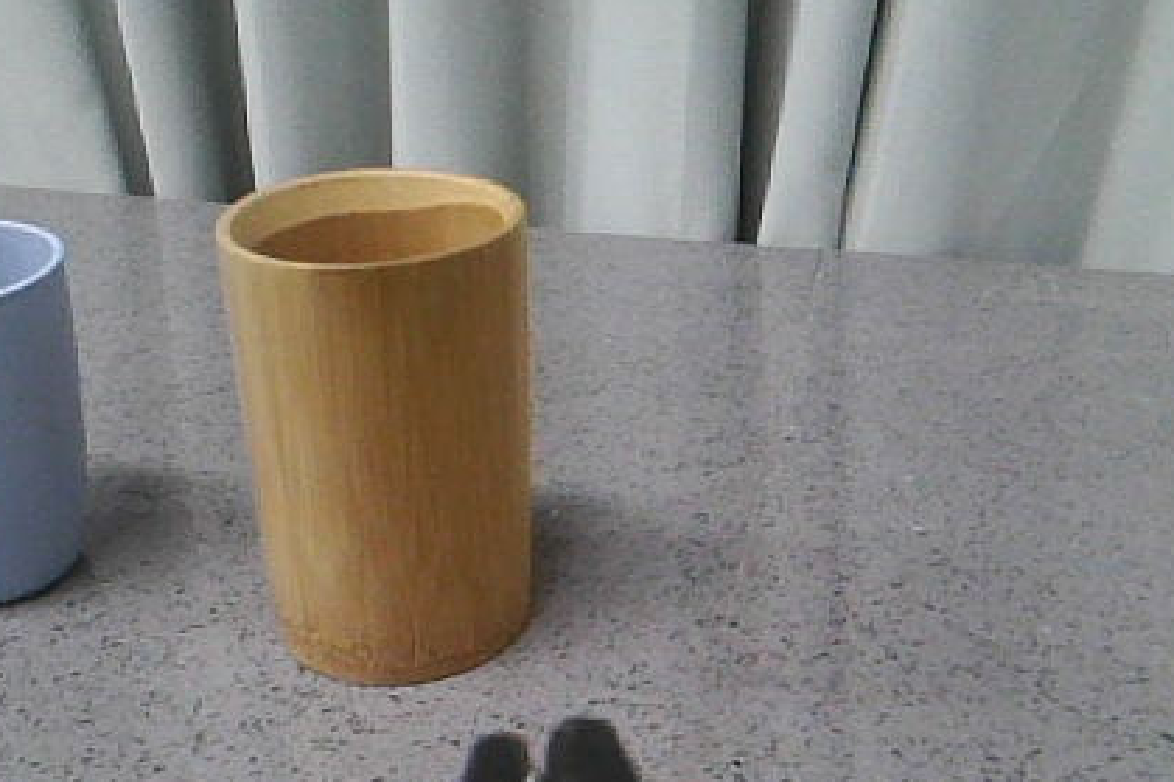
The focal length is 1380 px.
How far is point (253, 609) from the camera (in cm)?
43.1
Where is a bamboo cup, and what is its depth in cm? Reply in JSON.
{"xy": [371, 278], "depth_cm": 33.5}
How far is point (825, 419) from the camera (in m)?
0.542
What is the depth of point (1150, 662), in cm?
40.2
